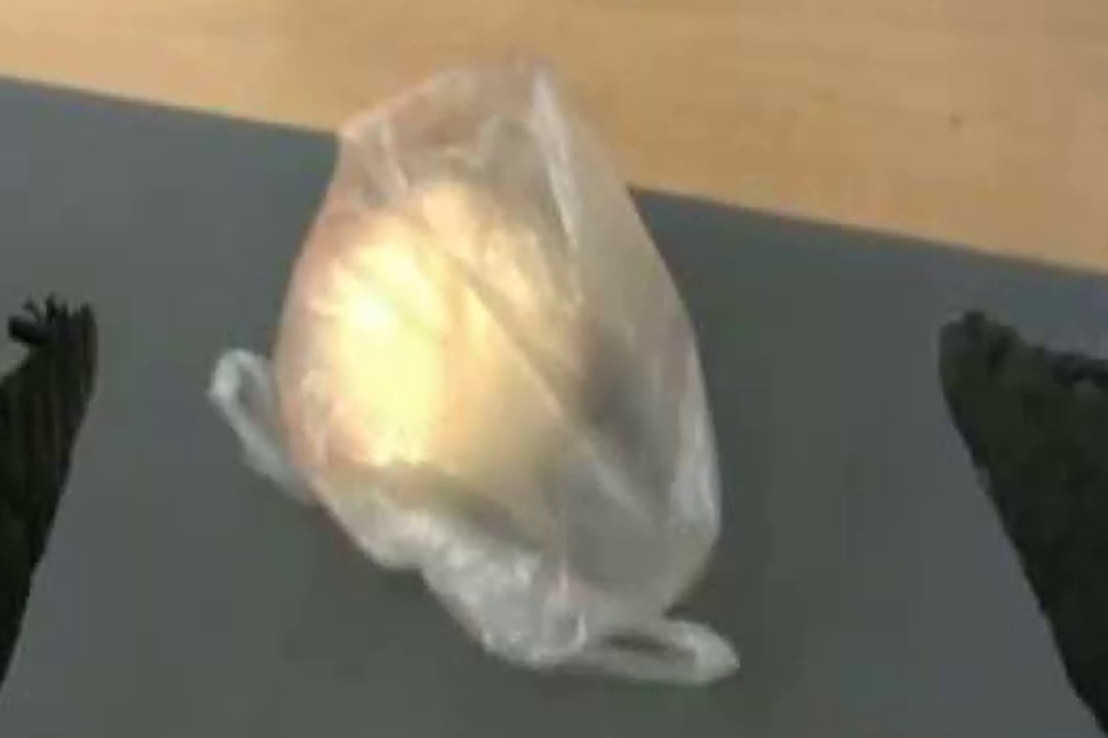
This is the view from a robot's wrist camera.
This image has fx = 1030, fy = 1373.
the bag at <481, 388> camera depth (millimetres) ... 229
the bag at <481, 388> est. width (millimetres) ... 91
